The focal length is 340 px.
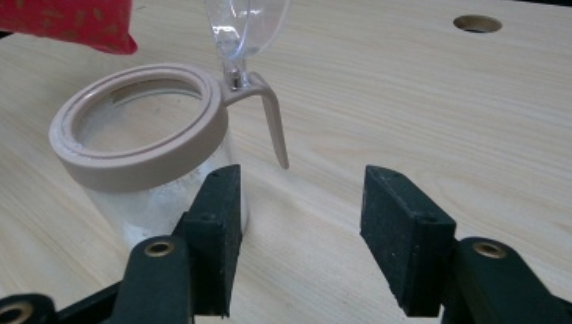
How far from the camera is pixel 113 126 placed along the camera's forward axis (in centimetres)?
17.6

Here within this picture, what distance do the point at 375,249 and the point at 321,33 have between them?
0.356 m

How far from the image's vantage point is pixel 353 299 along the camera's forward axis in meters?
0.179

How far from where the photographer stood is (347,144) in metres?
0.265

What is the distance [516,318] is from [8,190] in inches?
12.63

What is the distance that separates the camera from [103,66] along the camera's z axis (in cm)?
38.5

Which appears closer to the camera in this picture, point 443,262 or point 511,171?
point 443,262

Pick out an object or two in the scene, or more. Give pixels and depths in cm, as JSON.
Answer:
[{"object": "jar", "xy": [146, 149], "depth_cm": 13.4}]

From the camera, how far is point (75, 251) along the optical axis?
210 mm

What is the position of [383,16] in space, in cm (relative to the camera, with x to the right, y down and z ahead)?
(12.0, -17.9, 42.7)

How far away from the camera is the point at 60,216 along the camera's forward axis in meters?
0.231

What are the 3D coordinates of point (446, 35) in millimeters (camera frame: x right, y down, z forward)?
(176, -139, 383)

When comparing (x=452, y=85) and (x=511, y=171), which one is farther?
(x=452, y=85)

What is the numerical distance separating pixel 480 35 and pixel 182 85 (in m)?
0.346

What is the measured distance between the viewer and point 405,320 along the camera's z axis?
0.170m

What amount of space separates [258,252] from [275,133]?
71 mm

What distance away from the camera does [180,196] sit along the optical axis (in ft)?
0.494

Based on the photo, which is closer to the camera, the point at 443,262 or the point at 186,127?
the point at 443,262
